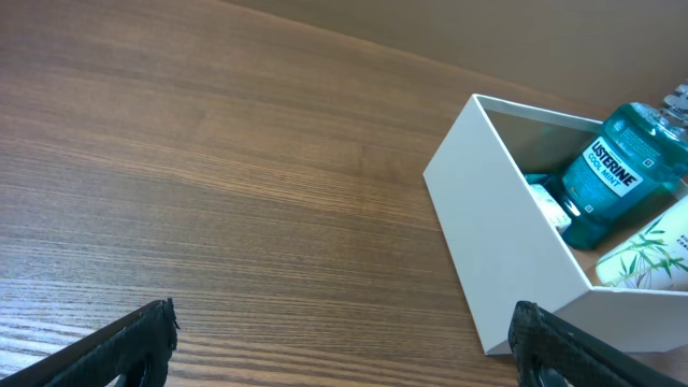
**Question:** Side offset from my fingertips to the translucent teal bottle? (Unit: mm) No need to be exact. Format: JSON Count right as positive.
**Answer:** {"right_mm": 248}

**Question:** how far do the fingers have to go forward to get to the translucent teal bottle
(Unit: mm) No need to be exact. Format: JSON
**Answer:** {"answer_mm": 210}

